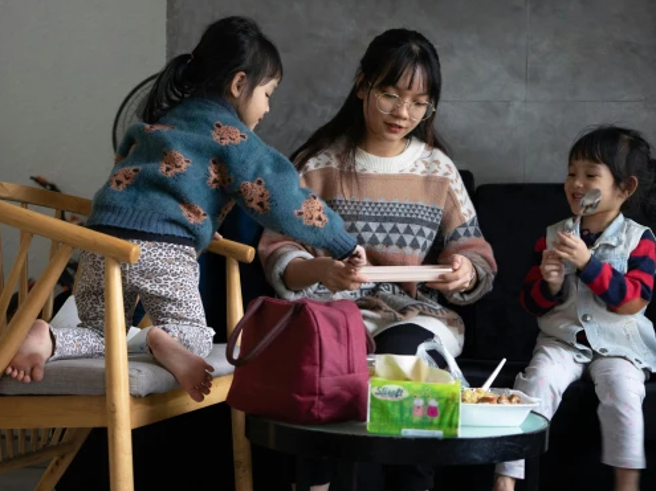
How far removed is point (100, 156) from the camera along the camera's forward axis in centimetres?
374

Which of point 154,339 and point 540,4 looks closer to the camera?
point 154,339

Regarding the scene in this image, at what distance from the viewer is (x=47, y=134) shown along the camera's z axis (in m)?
3.81

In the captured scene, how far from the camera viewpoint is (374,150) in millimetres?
2327

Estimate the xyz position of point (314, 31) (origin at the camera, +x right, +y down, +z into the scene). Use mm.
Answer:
(-40, -660, 3119)

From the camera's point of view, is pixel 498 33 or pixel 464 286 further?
pixel 498 33

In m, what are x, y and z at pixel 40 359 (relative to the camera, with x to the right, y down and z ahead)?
(-0.44, 0.18, 1.59)

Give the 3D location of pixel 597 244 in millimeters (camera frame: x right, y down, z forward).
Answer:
(582, -3, 2167)

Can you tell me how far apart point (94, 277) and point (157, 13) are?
2.02 m

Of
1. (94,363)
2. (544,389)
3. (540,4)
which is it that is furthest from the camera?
(540,4)

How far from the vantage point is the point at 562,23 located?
2.95 metres

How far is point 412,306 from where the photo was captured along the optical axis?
7.09 feet

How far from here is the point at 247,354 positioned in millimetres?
1400

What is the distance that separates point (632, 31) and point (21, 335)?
6.73 feet

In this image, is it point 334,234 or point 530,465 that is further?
point 334,234

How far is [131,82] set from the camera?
12.1 ft

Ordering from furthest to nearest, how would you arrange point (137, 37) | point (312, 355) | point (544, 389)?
point (137, 37)
point (544, 389)
point (312, 355)

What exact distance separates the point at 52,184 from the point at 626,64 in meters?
2.02

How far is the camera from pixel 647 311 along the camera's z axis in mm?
2480

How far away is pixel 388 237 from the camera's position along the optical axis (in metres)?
2.25

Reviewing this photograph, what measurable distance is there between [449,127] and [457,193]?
75cm

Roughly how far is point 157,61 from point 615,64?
166 centimetres

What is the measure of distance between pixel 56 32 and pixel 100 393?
2501 millimetres
